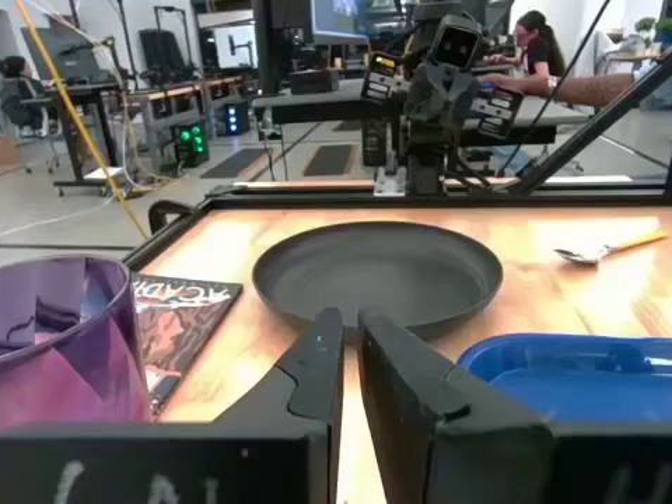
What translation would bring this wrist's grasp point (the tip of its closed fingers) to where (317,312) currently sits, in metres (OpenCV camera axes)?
(-0.023, 0.041, 0.348)

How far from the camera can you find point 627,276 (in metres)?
0.50

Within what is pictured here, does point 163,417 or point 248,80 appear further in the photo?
point 248,80

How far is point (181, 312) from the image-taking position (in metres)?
0.46

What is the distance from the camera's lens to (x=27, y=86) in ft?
15.66

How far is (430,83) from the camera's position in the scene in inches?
20.19

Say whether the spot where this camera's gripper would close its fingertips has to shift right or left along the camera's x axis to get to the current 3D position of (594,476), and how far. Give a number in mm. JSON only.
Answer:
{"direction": "right", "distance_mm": 18}

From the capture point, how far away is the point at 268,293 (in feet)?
1.52

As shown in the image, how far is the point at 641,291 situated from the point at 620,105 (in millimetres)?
324

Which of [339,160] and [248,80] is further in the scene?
[248,80]

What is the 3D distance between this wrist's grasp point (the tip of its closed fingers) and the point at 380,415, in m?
0.03

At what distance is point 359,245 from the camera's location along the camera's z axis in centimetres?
57.7

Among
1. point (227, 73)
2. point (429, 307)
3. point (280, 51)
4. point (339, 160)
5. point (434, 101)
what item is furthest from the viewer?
point (227, 73)

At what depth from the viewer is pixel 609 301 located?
0.45 metres

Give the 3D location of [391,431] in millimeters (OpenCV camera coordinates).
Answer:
(9, 31, 79)

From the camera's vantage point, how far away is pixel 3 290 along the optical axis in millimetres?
198

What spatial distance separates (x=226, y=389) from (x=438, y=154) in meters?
0.52

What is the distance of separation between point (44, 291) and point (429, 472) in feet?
0.69

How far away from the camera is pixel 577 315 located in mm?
435

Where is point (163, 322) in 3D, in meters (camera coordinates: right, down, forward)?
(-0.173, 0.071, 0.440)

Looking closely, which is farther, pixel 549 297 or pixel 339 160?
pixel 339 160

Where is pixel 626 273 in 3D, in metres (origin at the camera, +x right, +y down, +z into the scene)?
(0.313, 0.024, 0.507)

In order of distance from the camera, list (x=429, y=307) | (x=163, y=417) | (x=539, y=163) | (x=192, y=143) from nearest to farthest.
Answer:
1. (x=163, y=417)
2. (x=429, y=307)
3. (x=539, y=163)
4. (x=192, y=143)

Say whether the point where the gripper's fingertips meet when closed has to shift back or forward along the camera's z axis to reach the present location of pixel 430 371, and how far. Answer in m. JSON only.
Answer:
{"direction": "back", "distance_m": 0.037}

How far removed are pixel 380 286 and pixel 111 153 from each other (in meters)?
4.70

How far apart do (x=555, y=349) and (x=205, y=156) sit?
5.06 metres

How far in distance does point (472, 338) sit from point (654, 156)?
4025mm
